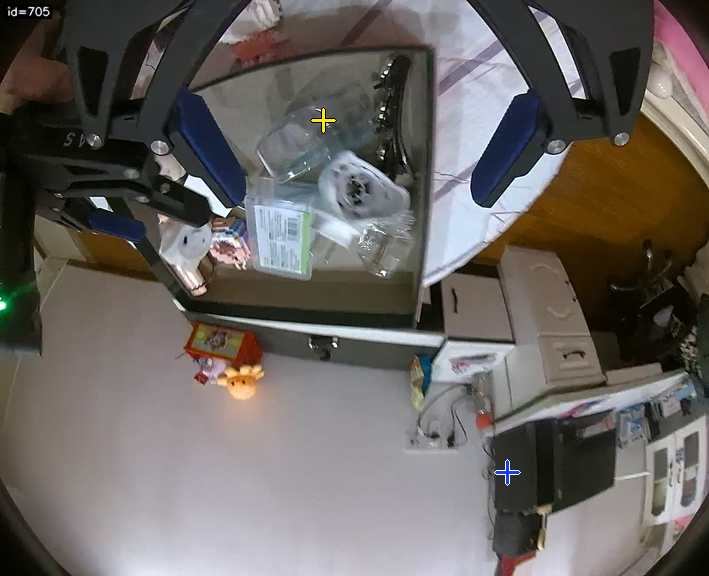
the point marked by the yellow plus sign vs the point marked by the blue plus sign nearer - The point marked by the yellow plus sign.
